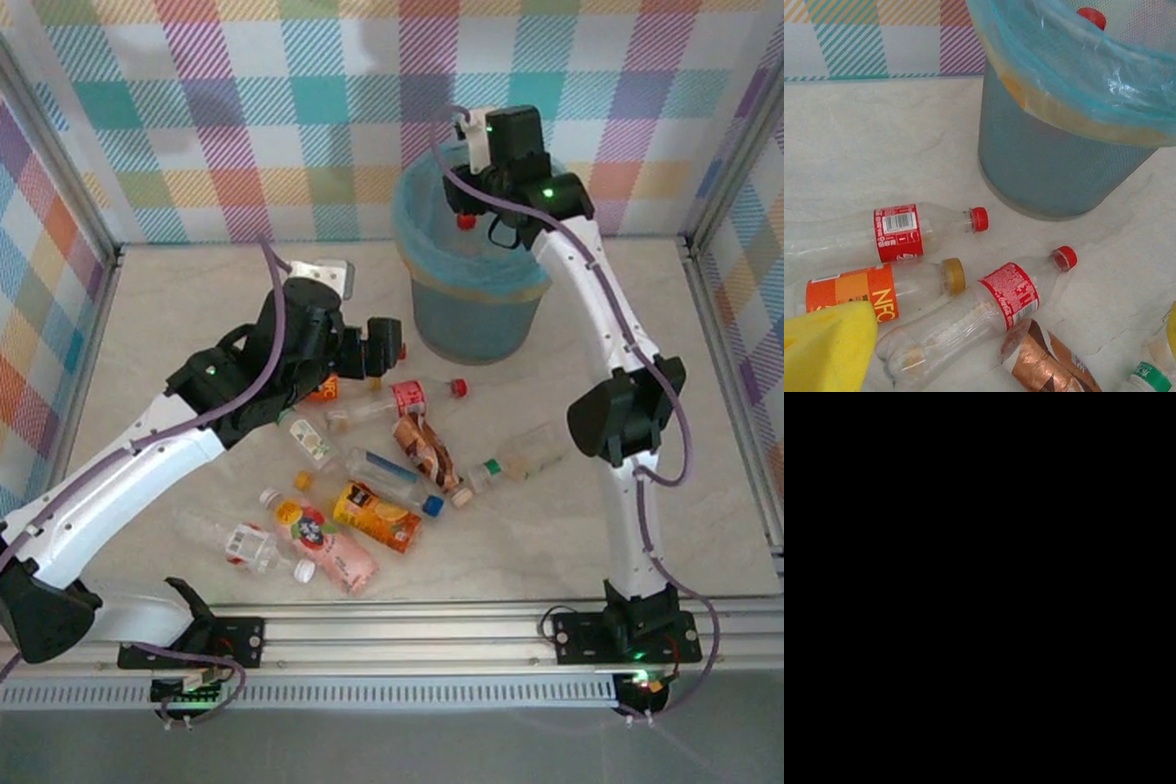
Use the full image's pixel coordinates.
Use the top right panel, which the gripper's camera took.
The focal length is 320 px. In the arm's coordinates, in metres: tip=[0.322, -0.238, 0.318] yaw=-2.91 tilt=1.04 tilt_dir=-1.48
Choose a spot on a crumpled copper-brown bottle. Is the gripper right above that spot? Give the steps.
Crumpled copper-brown bottle: pixel (1040, 362)
Spot straight below the gripper: (953, 379)
Error right in the picture ≈ 0.078 m
Error up in the picture ≈ 0.011 m
Picture right, in the arm's axes = (cos(yaw), sin(yaw)) = (cos(-2.91), sin(-2.91)) = (-0.973, -0.230)
Picture up, in the arm's axes = (-sin(yaw), cos(yaw)) = (0.230, -0.973)
Move = error right × picture right + error up × picture up = 0.078 × (-0.973, -0.230) + 0.011 × (0.230, -0.973) = (-0.073, -0.029) m
Target = tip + move = (0.322, -0.238) + (-0.073, -0.029) = (0.249, -0.267) m
Length of the move = √((-0.073)² + (-0.029)²) = 0.079 m
Lined up (within 0.02 m)? 0.079 ≥ 0.02, so no
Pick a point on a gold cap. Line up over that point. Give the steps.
Gold cap: pixel (955, 276)
Spot straight below the gripper: (953, 379)
Error right in the picture ≈ -0.010 m
Error up in the picture ≈ 0.096 m
Picture right, in the arm's axes = (cos(yaw), sin(yaw)) = (cos(-2.91), sin(-2.91)) = (-0.973, -0.230)
Picture up, in the arm's axes = (-sin(yaw), cos(yaw)) = (0.230, -0.973)
Move = error right × picture right + error up × picture up = -0.010 × (-0.973, -0.230) + 0.096 × (0.230, -0.973) = (0.032, -0.091) m
Target = tip + move = (0.322, -0.238) + (0.032, -0.091) = (0.354, -0.329) m
Length of the move = √(0.032² + (-0.091)²) = 0.096 m
Lined up to begin with (within 0.02 m)? 0.096 ≥ 0.02, so no
